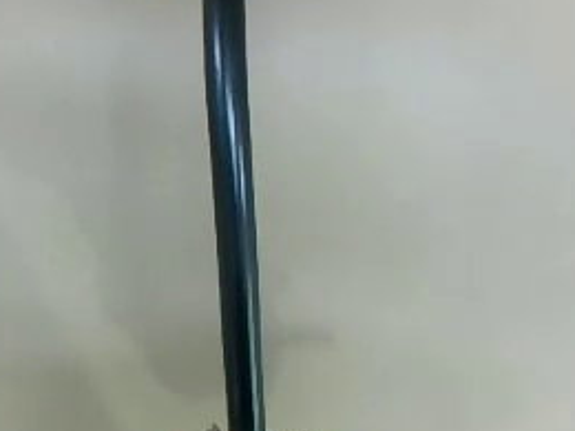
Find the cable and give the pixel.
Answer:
(226, 120)

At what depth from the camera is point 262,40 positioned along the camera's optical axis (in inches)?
7.26

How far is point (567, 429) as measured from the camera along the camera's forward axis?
217 millimetres

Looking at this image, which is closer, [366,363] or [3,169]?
[3,169]

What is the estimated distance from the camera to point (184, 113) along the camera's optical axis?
0.19 meters

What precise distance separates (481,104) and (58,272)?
0.11 metres

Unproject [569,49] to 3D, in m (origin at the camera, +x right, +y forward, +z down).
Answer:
(0.071, 0.191, -0.042)

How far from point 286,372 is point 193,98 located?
0.07 meters

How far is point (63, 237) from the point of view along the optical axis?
19.1cm

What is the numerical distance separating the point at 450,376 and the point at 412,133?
66 millimetres

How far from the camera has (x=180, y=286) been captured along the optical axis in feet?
0.64

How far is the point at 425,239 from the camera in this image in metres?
0.20

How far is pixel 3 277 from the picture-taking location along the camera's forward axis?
19.1cm

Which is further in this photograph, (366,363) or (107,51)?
(366,363)

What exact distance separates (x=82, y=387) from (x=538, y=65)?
14.2cm

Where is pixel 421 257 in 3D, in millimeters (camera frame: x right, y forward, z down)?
(34, 200, 10)

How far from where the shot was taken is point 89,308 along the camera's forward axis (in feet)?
0.64
